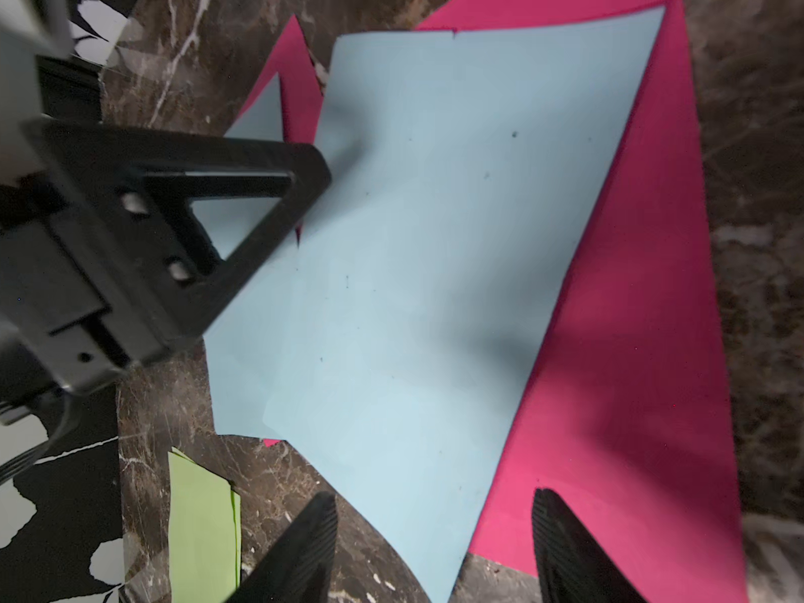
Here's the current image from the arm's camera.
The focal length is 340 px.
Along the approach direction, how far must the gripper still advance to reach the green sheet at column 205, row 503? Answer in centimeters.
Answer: 13.2 centimeters.
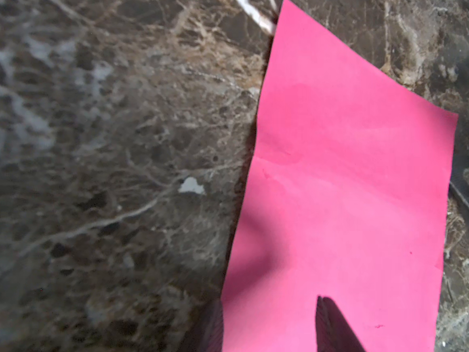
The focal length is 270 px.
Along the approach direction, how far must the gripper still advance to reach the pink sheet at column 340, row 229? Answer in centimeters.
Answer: 3.7 centimeters.
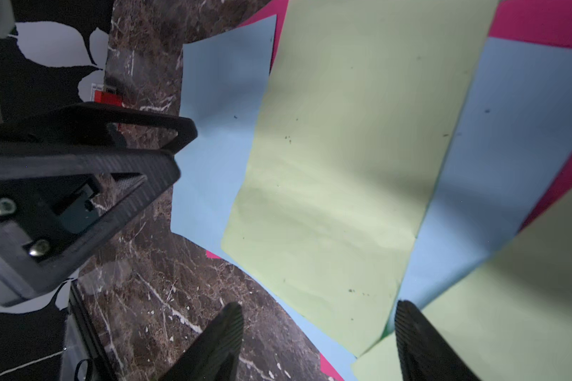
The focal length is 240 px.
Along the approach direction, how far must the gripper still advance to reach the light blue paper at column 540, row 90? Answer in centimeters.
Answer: 5.3 centimeters.
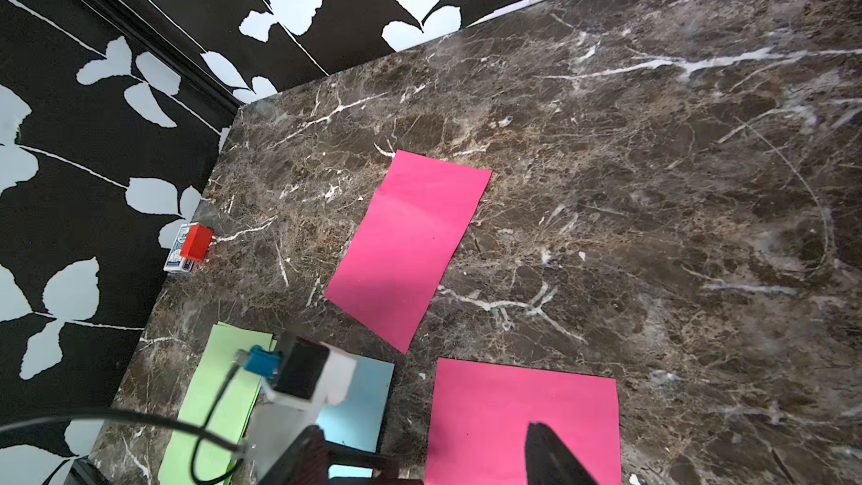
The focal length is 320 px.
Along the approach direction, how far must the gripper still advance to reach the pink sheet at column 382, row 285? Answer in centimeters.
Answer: 25.9 centimeters.
